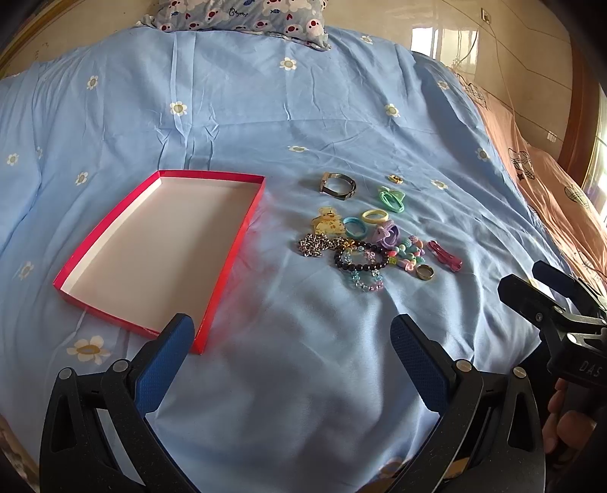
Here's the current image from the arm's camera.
Estimate how far from the lens the red hair clip near x=446, y=256 is. Round it. Use a full sentence. -> The depth at the red hair clip near x=446, y=256 is 10 inches.
Is the distance from the camera to the spot at pixel x=423, y=88 smaller than the distance from the camera to the shallow red box near x=242, y=227? -> no
Along the viewing direction, how far away is the spot at pixel x=369, y=115? Round it. Use a full sentence. -> Seen from the camera, the spot at pixel x=369, y=115 lies at a depth of 22 inches.
What's the depth of the spot at pixel x=328, y=330 in this frame? Round it. Use a full sentence. -> Along the camera's viewing axis, the spot at pixel x=328, y=330 is 7 inches out.
